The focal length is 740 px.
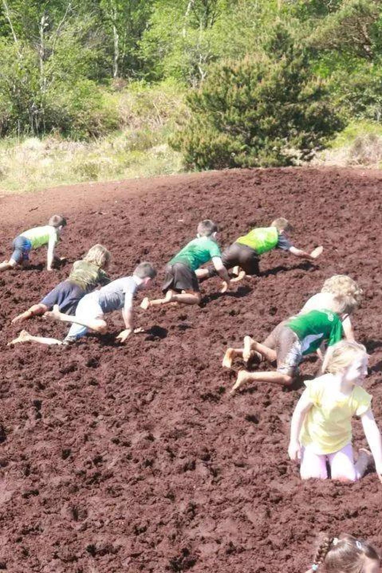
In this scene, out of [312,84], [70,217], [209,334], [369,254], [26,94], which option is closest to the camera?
[209,334]

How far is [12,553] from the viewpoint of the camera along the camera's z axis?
477 centimetres

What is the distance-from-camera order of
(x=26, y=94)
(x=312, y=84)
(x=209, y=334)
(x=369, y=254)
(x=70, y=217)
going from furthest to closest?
(x=26, y=94) > (x=312, y=84) > (x=70, y=217) > (x=369, y=254) > (x=209, y=334)

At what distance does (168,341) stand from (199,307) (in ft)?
4.19

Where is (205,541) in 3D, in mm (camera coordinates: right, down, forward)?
(96, 1682, 4902)

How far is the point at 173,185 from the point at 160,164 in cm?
416

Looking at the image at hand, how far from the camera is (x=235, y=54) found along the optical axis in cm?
3422

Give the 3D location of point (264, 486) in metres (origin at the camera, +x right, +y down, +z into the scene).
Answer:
(0.54, 1.48, 5.50)

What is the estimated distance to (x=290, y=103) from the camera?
1866cm

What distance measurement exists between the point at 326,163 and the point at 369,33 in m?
13.8

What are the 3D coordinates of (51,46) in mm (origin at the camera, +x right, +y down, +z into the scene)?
(-6103, -10518, 32562)

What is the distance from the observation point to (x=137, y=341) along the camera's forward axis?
845cm

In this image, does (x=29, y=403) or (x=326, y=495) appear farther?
(x=29, y=403)

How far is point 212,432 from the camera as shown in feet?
20.9

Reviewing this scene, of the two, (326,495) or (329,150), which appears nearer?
(326,495)

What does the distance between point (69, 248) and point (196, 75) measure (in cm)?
2818

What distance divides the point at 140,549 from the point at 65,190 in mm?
12911

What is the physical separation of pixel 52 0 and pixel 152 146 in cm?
2909

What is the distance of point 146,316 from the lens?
941 cm

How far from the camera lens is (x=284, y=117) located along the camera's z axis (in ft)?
60.8

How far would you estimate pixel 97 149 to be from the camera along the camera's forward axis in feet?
82.3

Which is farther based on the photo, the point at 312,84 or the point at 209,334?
the point at 312,84

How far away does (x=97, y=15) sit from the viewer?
166 feet
